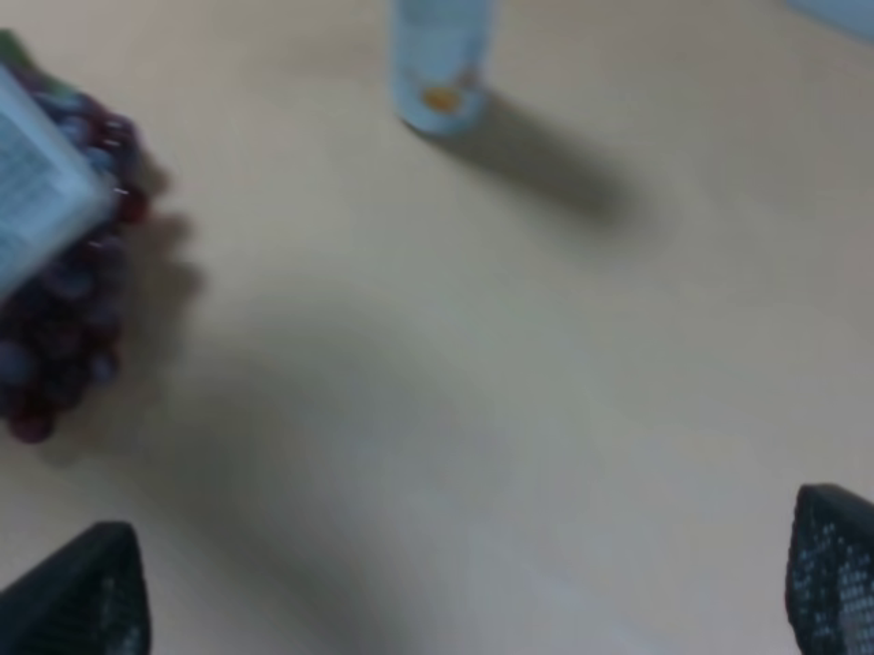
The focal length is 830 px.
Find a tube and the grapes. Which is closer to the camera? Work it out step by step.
Tube: at (441, 63), depth ≈ 40.0 cm
Grapes: at (63, 329), depth ≈ 34.2 cm
Depths: 34.2 < 40.0
Answer: grapes
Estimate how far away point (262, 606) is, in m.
0.347
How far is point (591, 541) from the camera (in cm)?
37.0
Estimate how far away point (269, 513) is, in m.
0.361
